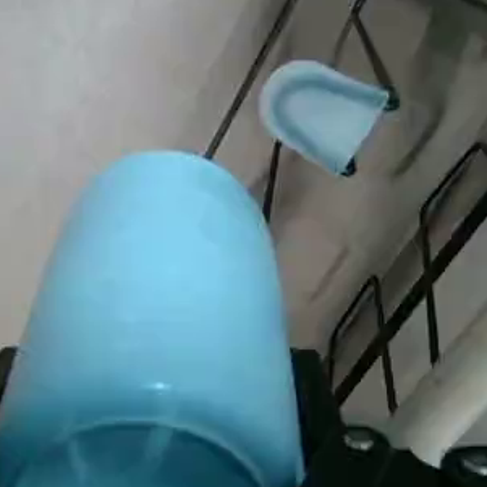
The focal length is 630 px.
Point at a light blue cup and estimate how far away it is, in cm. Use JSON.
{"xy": [148, 432], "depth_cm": 9.4}
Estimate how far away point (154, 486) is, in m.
0.098
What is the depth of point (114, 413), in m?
0.093
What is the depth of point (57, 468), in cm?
9.8
